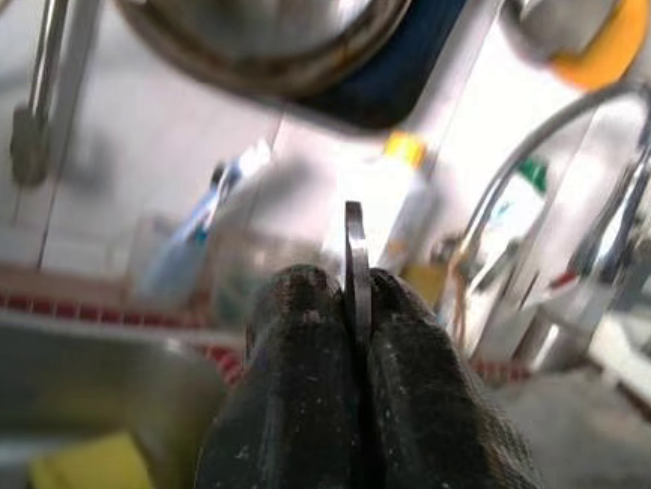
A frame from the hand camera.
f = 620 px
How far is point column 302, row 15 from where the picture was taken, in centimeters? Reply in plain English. The estimated depth of point column 302, row 15 from the camera is 48.3 centimeters.
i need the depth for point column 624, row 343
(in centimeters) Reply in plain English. Point column 624, row 343 lies at roughly 74.8 centimeters from the camera.
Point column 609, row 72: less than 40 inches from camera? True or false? True.
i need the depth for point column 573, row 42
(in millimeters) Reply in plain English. The range from the camera to point column 573, row 42 is 615 millimeters.
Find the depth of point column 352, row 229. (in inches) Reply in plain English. Relative to the camera, point column 352, row 229 sits at a depth of 3.7 inches.
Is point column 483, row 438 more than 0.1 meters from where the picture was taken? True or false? False.
